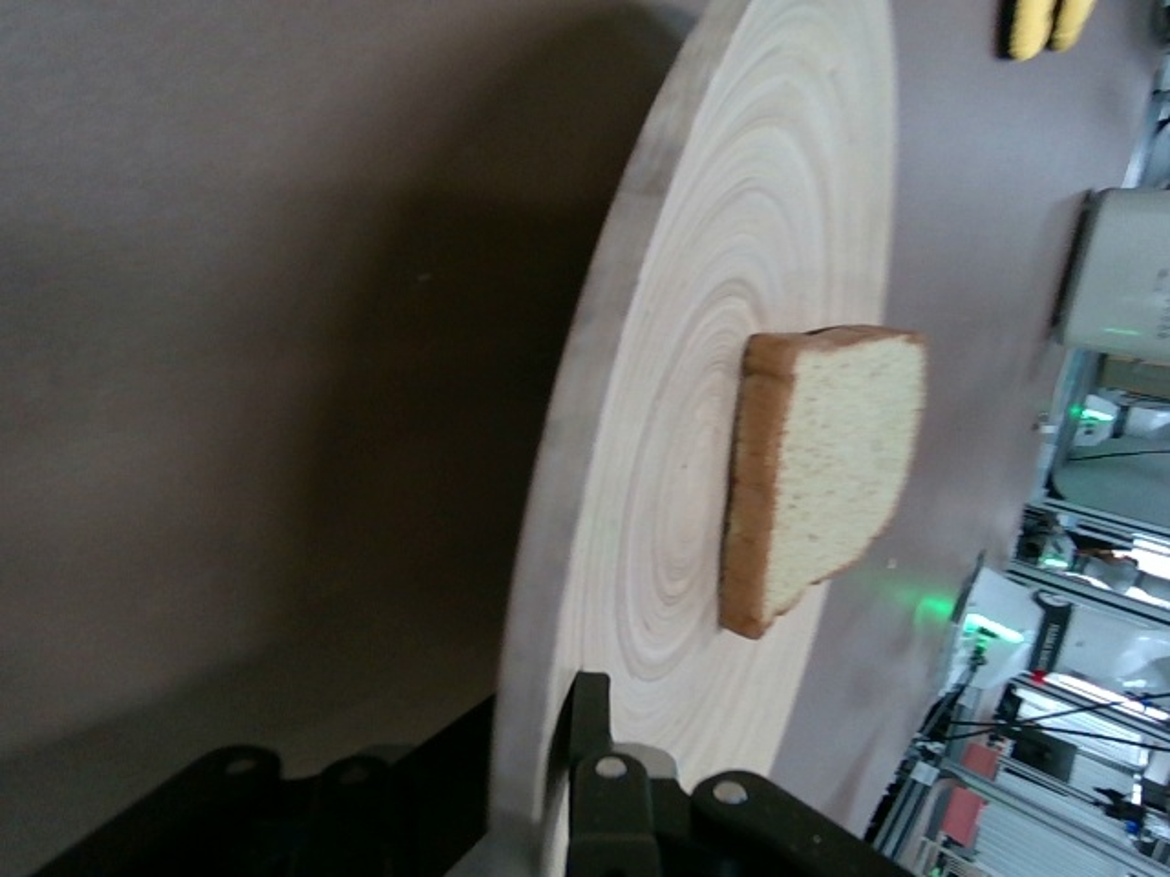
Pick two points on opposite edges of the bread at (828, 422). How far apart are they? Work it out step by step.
True span ≈ 9.5 cm
Endpoints: (811, 583), (839, 328)
Span in the image = √((839 − 811)² + (583 − 328)²) = 257 px
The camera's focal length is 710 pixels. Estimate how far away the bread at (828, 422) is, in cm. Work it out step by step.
Distance = focal length × true span / span in the image = 710 × 9.5 / 257 = 26.2 cm
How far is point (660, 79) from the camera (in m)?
0.202
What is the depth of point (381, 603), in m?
0.168
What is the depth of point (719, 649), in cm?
25.9
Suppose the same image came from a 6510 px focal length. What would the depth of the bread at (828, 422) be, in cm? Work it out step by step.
Distance = focal length × true span / span in the image = 6510 × 9.5 / 257 = 240.6 cm
